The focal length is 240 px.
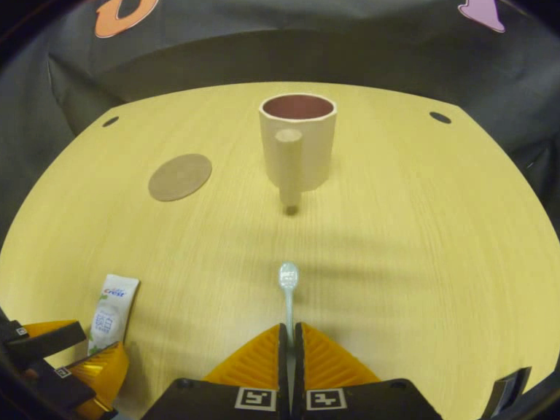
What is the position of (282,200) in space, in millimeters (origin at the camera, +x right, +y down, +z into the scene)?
(2, -10, 216)

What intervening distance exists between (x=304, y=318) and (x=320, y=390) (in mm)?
110

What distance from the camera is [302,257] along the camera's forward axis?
20.3cm

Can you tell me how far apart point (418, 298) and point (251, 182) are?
22.4 cm

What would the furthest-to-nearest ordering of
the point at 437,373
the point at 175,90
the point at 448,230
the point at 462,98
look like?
the point at 175,90 > the point at 462,98 > the point at 448,230 > the point at 437,373

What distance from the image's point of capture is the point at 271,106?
0.744ft

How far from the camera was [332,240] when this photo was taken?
0.213 meters

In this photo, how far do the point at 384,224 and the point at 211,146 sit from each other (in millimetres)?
266

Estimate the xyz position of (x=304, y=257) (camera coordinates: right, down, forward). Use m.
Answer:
(0.022, 0.048, 0.203)

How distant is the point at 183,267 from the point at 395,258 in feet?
0.658

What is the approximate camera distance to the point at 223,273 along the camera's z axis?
197mm

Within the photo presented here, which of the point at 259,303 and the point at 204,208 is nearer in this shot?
the point at 259,303

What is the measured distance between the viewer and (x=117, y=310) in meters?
0.161

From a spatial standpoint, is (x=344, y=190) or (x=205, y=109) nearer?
(x=344, y=190)

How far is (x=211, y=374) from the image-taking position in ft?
0.249

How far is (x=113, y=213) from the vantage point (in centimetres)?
25.7

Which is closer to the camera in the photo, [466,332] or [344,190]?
[466,332]

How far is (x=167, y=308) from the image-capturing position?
0.575ft

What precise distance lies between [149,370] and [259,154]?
0.309 meters

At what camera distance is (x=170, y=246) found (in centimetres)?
21.8

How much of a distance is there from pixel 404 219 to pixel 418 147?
17.0 cm

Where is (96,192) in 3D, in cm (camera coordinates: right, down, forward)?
(-29.6, -3.8, 28.8)

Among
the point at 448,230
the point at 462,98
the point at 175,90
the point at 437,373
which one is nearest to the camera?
the point at 437,373
